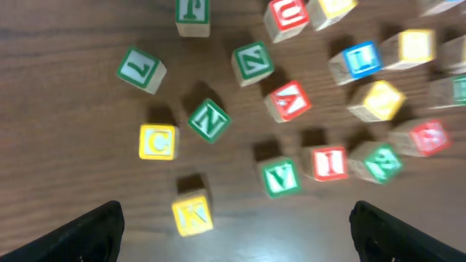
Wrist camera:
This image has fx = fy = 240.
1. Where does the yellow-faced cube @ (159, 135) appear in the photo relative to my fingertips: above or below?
Above.
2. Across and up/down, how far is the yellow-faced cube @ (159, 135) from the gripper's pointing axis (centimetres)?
6.6 cm to the left, then 2.2 cm down.
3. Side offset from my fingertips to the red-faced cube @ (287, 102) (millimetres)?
49 mm to the right.
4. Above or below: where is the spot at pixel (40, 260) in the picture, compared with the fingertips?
Below.
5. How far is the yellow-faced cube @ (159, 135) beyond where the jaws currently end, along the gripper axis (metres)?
0.114 m.
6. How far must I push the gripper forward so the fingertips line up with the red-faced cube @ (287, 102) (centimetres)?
13.7 cm.
